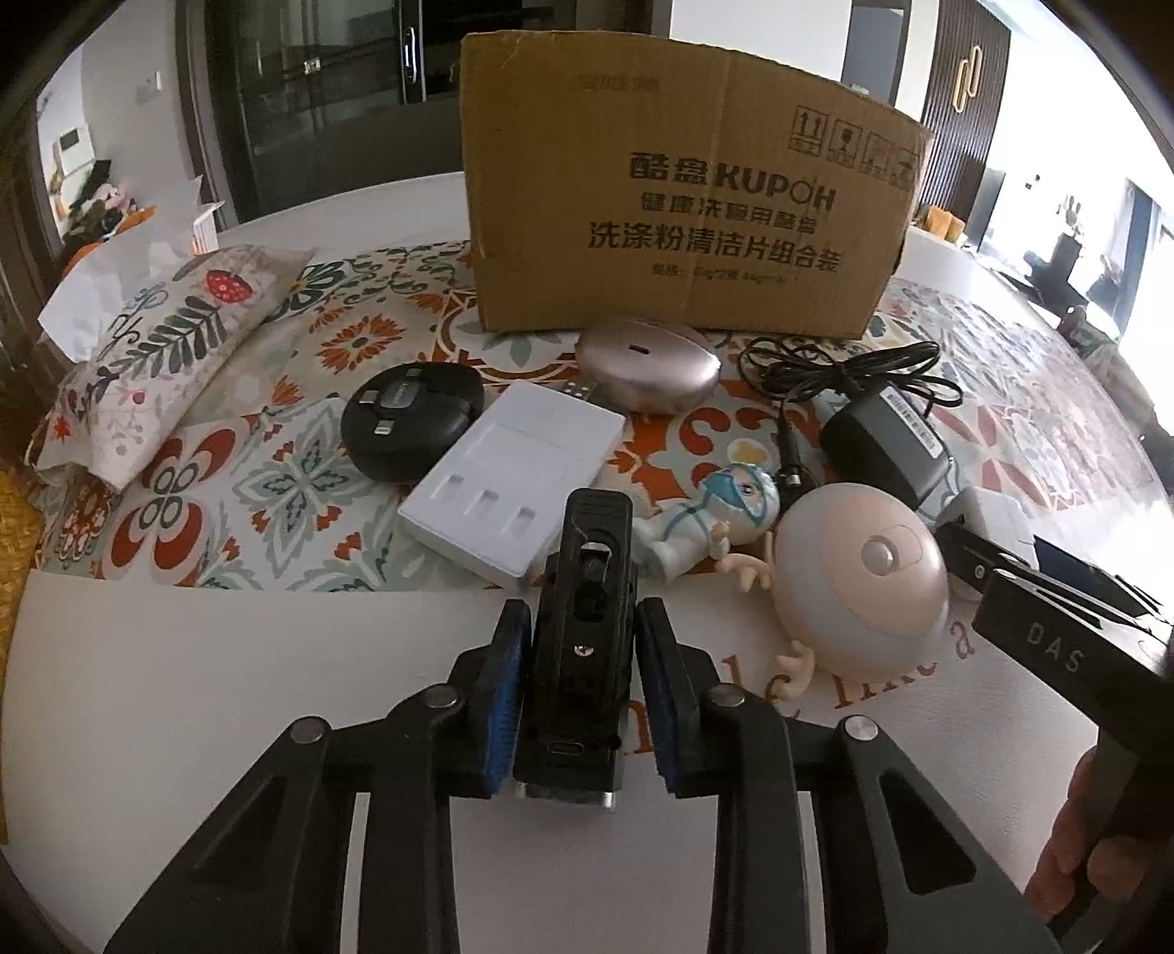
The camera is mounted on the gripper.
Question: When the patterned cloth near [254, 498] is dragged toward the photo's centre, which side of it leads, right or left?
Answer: right

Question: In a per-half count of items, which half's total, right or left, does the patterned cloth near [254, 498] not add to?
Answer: right

